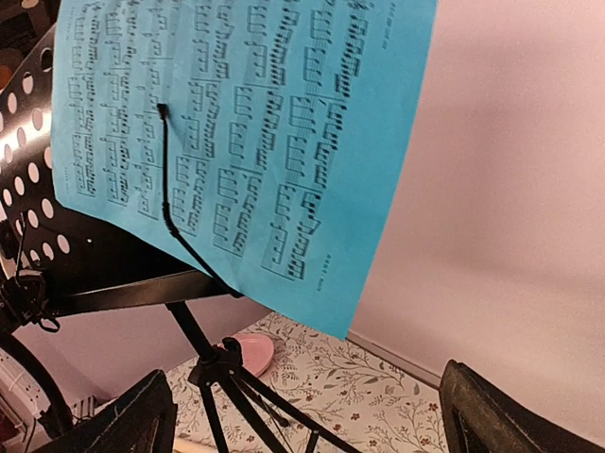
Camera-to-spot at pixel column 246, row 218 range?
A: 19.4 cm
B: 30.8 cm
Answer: A
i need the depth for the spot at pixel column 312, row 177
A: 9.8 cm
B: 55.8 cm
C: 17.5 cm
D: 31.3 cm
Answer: C
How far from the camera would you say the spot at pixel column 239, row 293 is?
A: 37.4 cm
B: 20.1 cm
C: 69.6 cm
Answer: B
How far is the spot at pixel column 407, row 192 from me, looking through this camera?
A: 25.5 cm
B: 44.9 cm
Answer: B
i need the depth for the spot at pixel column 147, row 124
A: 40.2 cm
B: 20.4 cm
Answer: B
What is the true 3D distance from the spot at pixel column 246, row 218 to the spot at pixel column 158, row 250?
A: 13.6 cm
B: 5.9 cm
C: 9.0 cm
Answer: C
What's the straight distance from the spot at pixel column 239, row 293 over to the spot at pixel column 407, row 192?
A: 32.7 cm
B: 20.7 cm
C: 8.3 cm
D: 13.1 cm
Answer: A
